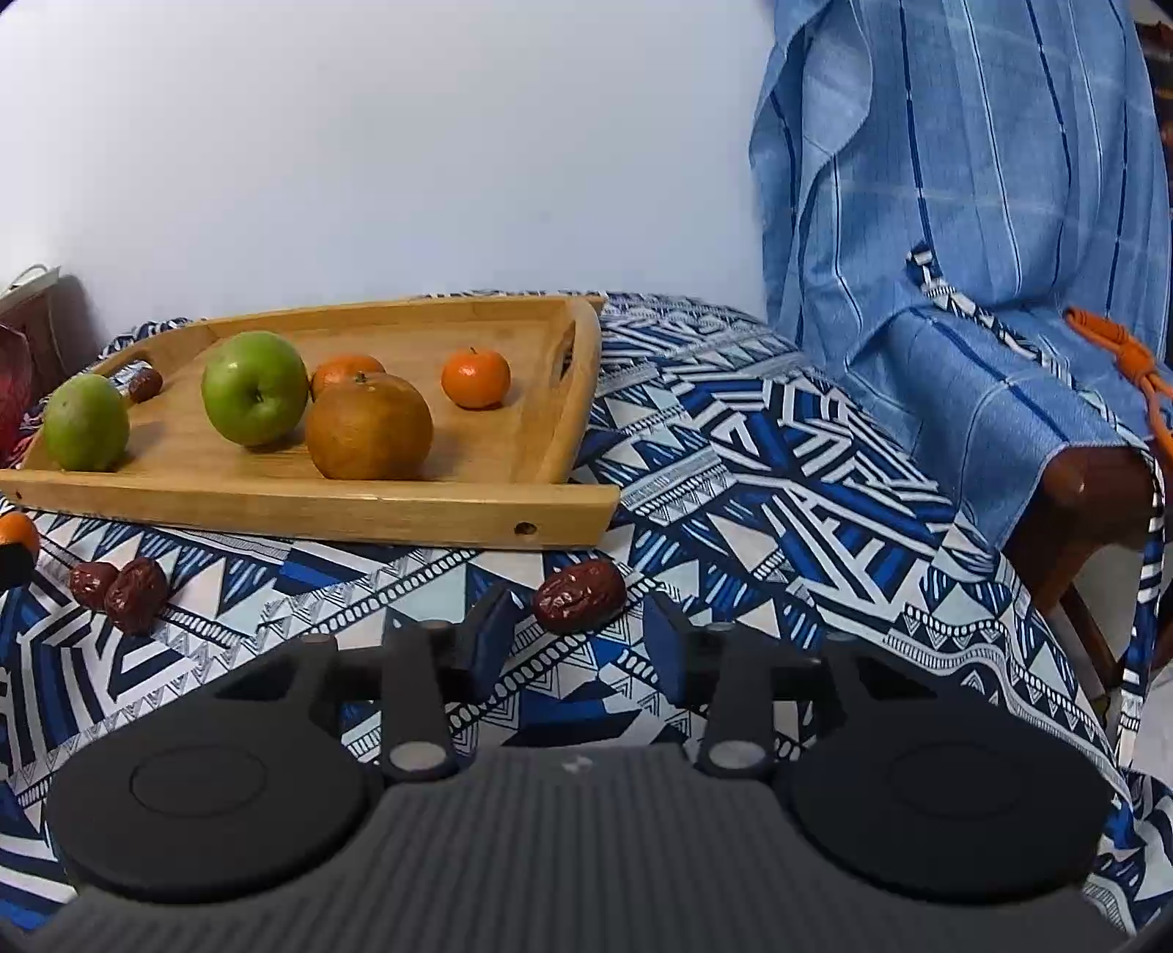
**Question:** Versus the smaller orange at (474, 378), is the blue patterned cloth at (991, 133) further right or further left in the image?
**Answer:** Right.

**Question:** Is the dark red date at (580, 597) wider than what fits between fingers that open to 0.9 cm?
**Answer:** Yes.

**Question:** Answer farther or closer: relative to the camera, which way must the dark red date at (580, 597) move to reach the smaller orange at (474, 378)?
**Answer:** Farther.

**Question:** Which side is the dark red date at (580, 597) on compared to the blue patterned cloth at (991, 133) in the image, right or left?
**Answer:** Left.

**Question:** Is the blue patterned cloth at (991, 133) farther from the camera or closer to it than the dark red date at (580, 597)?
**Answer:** Farther.

